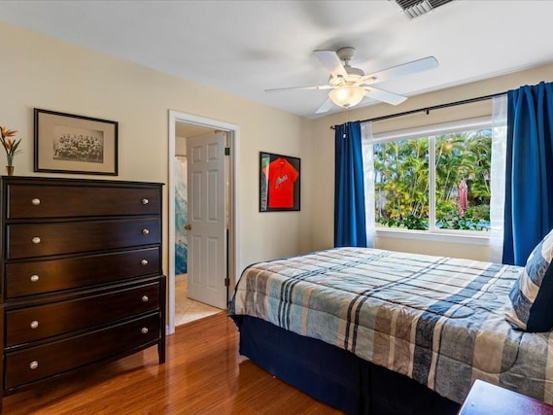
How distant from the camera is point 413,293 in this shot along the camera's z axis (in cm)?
177

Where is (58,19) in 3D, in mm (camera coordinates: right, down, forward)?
(-1462, -1260, 2049)

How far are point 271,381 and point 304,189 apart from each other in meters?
2.80

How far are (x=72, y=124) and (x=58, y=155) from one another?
26 centimetres

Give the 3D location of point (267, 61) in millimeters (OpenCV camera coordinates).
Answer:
(-77, -1272, 2688)

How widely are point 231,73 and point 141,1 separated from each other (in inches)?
44.7

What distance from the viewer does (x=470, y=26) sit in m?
2.19

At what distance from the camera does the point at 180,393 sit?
2.02m

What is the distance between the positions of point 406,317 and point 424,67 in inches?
62.7

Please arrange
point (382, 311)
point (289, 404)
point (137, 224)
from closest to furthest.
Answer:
point (382, 311), point (289, 404), point (137, 224)

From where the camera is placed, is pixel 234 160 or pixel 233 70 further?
pixel 234 160

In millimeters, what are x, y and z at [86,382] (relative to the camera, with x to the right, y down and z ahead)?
(-1317, 1208, 2112)

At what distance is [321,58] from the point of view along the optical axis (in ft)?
6.58

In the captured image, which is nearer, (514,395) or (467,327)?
(514,395)

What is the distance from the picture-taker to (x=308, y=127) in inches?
178

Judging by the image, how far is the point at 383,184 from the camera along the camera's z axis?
3950mm

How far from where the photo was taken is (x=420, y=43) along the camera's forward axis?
2413 mm

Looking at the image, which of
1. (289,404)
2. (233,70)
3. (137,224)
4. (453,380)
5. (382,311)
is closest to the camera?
(453,380)

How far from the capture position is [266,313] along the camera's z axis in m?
2.15

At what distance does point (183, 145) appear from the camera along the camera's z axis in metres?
4.95

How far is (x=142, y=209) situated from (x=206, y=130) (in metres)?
2.22

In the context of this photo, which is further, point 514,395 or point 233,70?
point 233,70

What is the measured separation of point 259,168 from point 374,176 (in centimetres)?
145
